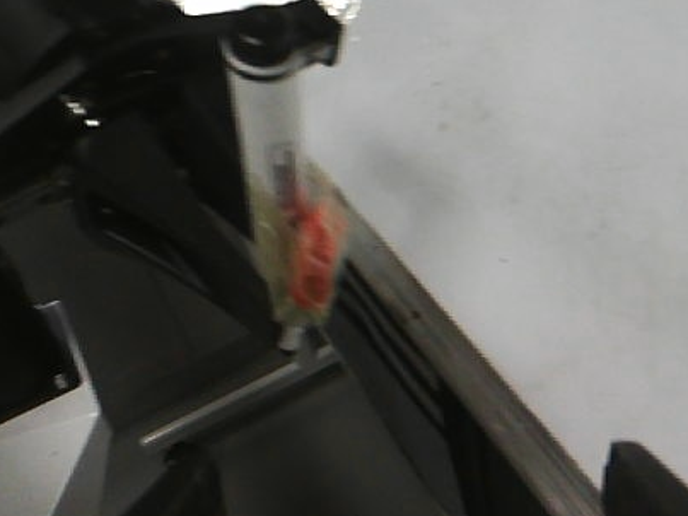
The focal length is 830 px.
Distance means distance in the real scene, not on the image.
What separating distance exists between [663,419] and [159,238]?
0.172 m

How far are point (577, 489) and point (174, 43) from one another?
0.649 feet

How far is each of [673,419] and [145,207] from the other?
0.179m

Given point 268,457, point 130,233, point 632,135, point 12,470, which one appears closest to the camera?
point 130,233

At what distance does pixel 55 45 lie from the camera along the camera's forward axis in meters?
0.238

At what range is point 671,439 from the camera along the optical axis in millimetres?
268

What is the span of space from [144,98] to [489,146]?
0.168 metres

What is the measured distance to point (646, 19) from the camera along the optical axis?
30.8 centimetres

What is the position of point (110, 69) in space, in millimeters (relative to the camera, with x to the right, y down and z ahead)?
(-63, -51, 236)

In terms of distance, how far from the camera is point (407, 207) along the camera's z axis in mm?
399

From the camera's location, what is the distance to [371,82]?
44.0cm

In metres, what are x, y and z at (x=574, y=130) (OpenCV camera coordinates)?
(0.091, -0.050, 0.325)

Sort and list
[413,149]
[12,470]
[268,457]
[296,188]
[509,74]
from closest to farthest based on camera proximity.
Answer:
[296,188]
[509,74]
[413,149]
[12,470]
[268,457]

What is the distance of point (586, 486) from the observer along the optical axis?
0.937 ft

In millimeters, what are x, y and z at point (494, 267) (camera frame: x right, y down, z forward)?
(63, 4, 346)

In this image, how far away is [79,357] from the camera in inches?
21.35

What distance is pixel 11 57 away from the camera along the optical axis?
245 millimetres

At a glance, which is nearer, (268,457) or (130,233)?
(130,233)

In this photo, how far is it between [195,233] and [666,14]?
0.190 meters

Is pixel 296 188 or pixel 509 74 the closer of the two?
pixel 296 188

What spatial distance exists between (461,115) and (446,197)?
3.8cm

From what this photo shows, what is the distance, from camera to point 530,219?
335mm

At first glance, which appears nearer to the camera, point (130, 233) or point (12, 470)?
point (130, 233)
